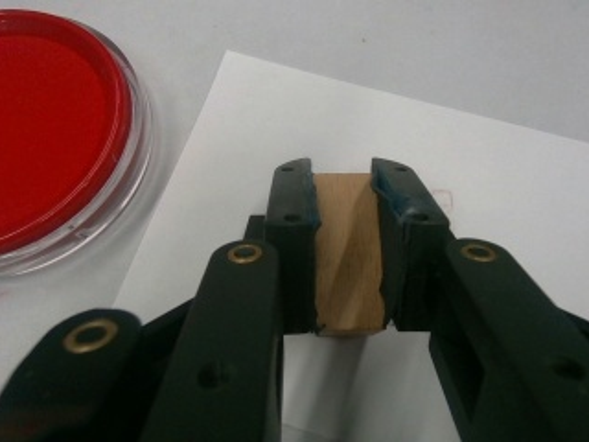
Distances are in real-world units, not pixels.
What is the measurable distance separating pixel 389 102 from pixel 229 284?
85 millimetres

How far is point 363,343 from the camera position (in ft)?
0.329

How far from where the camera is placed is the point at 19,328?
108mm

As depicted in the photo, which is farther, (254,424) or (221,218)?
(221,218)

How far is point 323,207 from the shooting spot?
9.8cm

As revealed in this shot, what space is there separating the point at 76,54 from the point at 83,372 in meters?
0.102

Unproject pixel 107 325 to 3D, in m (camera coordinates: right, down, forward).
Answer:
(-0.029, 0.016, 0.063)

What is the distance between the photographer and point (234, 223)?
0.114 metres

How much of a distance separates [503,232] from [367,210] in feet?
0.142

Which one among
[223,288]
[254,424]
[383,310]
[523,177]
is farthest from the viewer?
[523,177]

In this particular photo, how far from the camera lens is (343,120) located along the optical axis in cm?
12.3

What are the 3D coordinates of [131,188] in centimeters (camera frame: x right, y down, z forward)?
(-4.6, -0.9, 11.8)

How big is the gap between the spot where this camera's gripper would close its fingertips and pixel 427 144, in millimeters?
36

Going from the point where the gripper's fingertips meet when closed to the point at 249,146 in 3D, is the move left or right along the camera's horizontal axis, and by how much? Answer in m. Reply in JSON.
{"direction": "left", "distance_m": 0.025}

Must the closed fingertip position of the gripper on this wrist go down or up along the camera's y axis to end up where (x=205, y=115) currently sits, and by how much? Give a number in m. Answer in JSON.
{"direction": "up", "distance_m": 0.029}

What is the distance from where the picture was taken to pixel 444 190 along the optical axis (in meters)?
0.114

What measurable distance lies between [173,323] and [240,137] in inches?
2.66

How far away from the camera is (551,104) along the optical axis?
0.398 ft

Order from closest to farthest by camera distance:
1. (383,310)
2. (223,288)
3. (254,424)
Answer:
(254,424) → (223,288) → (383,310)

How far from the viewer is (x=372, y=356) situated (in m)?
0.099

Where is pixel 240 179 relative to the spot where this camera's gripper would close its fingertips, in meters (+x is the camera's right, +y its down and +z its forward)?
(-0.028, -0.008, 0.012)

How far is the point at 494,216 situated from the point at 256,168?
0.230 ft

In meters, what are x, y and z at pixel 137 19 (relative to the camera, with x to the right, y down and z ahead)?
(-0.054, -0.070, 0.141)

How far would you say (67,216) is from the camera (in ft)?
0.341

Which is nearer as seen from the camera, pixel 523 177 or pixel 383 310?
pixel 383 310

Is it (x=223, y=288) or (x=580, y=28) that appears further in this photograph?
(x=580, y=28)
